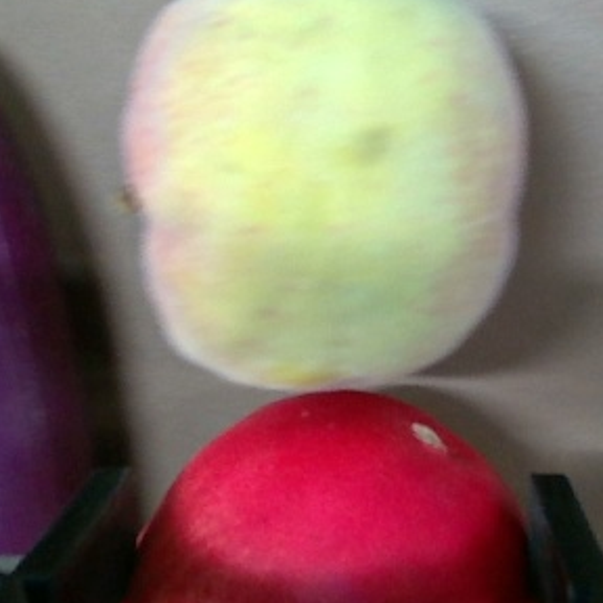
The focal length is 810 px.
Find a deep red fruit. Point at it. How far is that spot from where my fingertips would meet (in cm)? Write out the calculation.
Where the fingertips would meet: at (337, 503), depth ≈ 16.4 cm
Deep red fruit: at (327, 549), depth ≈ 12.7 cm
Forward = object depth − fingertip depth = 12.7 − 16.4 = -3.7 cm
Right of the fingertips ≈ 0.1 cm
Down from the fingertips ≈ -0.6 cm
Straight-line distance = √(forward² + right² + down²) = √((-3.7)² + 0.1² + (-0.6)²) = 3.7 cm
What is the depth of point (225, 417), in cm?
20.3
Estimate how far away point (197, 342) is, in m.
0.14
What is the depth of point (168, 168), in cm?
12.4
